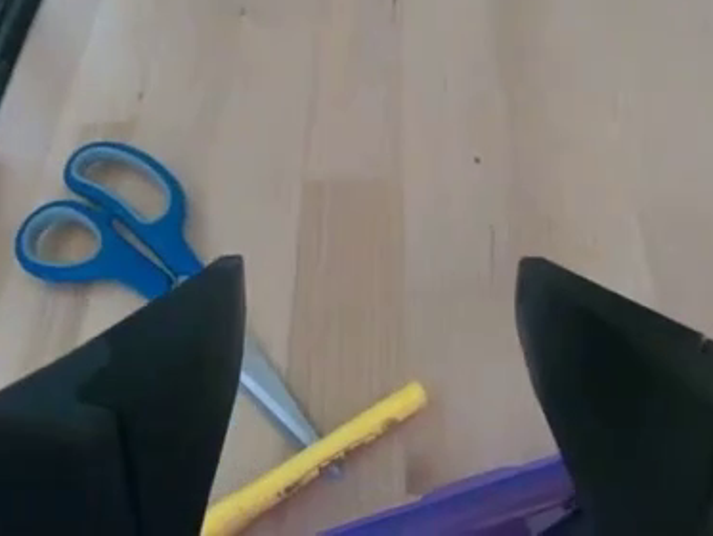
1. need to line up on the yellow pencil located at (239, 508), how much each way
Left 4.2 centimetres, down 11.5 centimetres.
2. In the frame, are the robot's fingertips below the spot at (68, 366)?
No.
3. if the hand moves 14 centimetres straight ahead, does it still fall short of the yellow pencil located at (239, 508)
No.
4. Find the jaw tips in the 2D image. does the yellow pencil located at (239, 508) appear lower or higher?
Lower.
